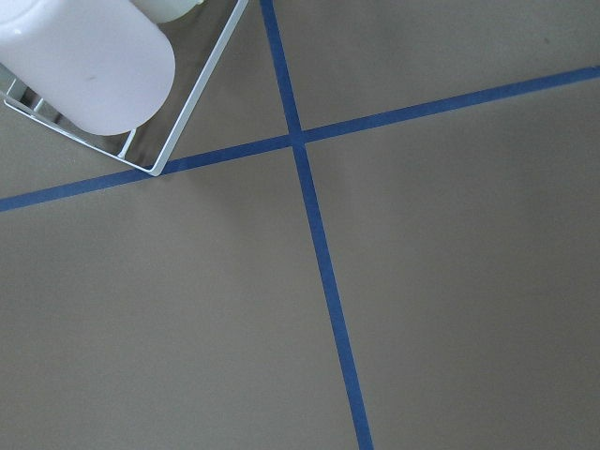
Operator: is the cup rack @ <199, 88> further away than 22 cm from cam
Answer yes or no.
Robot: Yes
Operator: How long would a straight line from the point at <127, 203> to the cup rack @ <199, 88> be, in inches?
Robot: 4.1 in
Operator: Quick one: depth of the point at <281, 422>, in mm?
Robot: 317 mm
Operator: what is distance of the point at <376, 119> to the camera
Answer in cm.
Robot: 33.6 cm
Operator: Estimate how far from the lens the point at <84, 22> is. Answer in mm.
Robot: 188 mm
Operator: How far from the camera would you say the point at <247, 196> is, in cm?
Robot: 33.5 cm
